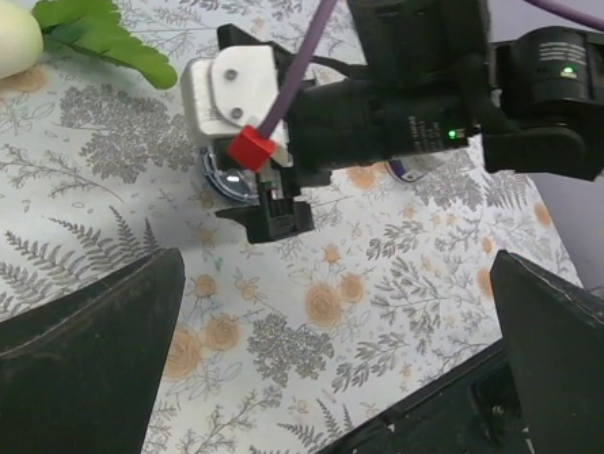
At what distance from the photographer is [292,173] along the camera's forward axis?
32.8cm

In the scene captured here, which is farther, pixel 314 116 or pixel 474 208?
pixel 474 208

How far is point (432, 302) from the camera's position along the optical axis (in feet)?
1.899

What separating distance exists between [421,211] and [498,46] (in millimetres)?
333

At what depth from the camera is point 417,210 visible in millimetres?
623

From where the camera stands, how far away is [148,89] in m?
0.474

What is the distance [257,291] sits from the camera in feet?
1.514

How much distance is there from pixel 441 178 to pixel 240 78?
0.461 meters

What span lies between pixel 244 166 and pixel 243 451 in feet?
0.794

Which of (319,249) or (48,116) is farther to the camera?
(319,249)

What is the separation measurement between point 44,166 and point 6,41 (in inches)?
3.48

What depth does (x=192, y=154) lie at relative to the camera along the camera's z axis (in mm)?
474

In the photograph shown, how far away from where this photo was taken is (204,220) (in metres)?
0.457

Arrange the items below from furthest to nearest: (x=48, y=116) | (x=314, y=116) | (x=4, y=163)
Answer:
(x=48, y=116)
(x=4, y=163)
(x=314, y=116)

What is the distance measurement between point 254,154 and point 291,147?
7.5cm

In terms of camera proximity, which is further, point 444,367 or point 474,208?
point 474,208

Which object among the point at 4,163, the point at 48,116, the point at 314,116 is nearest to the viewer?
the point at 314,116

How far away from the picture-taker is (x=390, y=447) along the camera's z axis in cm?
48.1

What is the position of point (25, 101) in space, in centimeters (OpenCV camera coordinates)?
(-20.7, -9.4, 40.8)

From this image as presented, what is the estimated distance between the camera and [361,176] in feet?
1.936

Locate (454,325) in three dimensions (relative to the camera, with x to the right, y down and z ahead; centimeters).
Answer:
(16.9, 10.9, 58.5)

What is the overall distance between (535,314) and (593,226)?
79.1 centimetres

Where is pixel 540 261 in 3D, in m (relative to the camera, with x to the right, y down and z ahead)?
(0.341, 0.050, 0.737)
